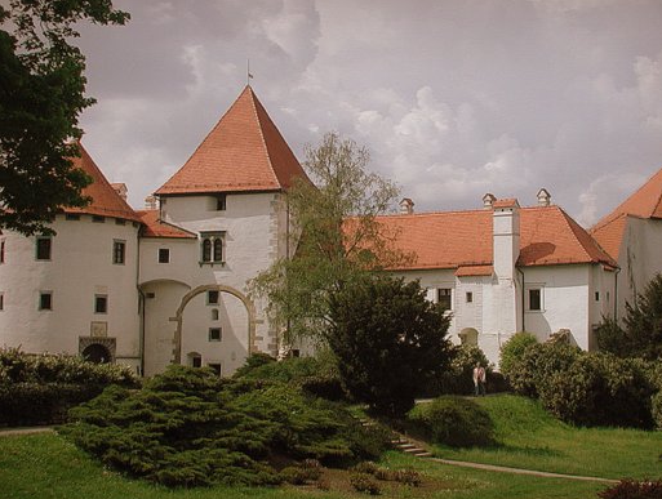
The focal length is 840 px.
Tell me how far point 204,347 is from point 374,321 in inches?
697

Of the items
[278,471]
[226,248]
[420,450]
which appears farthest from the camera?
[226,248]

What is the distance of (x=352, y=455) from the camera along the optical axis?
19.7 metres

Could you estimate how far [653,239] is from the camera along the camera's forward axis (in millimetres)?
42699

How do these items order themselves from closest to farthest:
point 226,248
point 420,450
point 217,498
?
point 217,498 < point 420,450 < point 226,248

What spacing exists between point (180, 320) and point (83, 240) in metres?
5.81

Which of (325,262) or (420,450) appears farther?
(325,262)

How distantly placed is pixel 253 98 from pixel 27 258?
14.0 metres

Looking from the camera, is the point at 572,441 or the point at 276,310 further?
the point at 276,310

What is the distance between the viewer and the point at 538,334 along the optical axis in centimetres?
3877

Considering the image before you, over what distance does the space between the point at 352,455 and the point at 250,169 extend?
23.6 metres

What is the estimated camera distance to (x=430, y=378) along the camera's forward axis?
83.0 feet

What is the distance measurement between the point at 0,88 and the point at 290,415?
1117 centimetres

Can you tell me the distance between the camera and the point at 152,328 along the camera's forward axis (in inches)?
1591

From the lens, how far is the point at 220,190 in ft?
134

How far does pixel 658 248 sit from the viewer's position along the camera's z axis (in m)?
42.6

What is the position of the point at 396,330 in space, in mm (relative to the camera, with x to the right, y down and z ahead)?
(1921, 2372, 24547)

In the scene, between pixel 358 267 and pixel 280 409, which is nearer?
pixel 280 409

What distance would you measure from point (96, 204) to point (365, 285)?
1734 cm

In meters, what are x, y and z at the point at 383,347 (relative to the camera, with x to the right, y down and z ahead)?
(1.55, 2.86, 24.56)

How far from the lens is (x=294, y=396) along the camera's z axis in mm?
21897

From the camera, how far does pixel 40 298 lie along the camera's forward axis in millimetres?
37095

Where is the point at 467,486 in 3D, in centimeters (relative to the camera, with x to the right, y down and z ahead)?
(294, 510, 1799)
